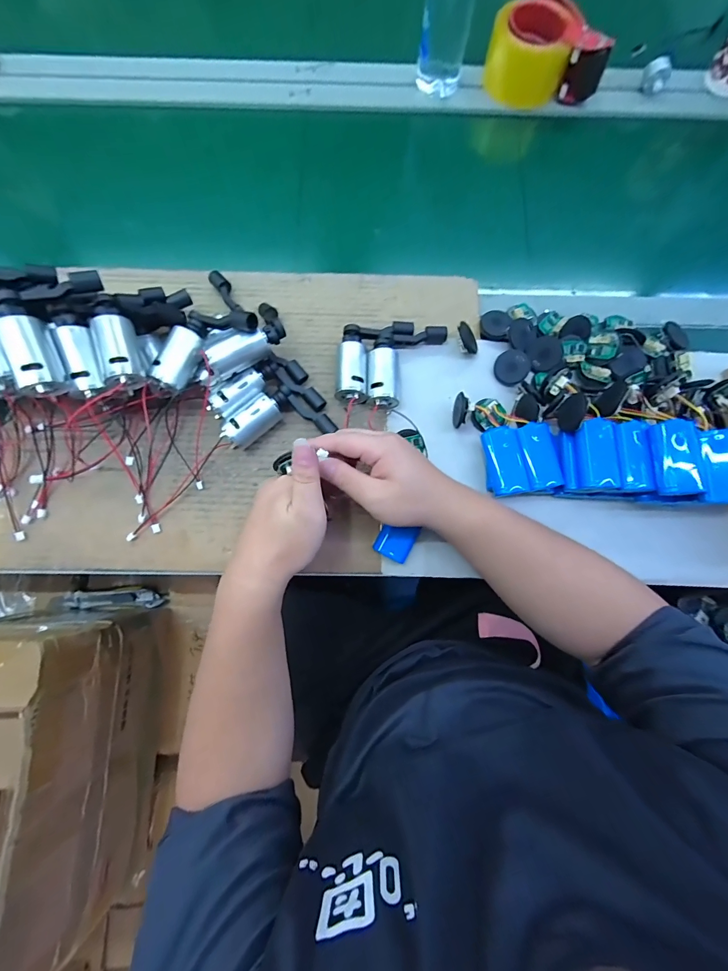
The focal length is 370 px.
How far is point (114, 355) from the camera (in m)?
0.329
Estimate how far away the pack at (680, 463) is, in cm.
34.5
